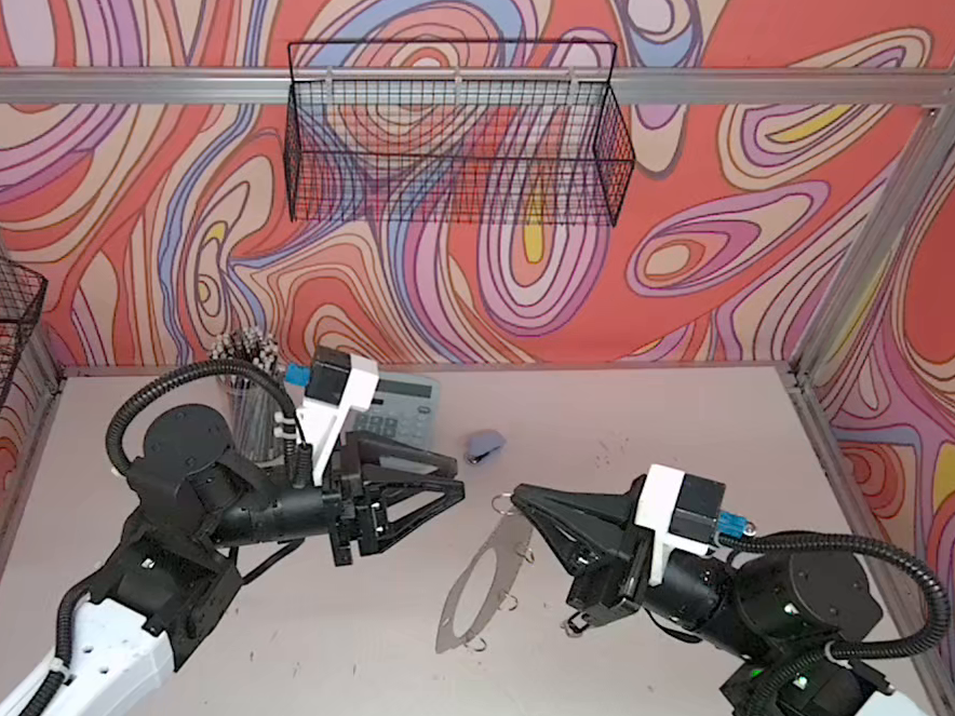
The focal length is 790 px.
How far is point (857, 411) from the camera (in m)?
1.17
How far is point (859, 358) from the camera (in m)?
1.16
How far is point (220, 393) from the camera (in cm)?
103.4
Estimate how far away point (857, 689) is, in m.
0.55
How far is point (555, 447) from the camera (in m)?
1.14
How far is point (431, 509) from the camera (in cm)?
58.4
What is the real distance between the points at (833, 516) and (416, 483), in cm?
78.0
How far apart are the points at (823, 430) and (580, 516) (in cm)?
88.0
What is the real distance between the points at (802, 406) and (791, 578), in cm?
85.9
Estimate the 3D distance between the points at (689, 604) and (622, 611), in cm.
5.4
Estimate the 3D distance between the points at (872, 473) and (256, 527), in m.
0.96
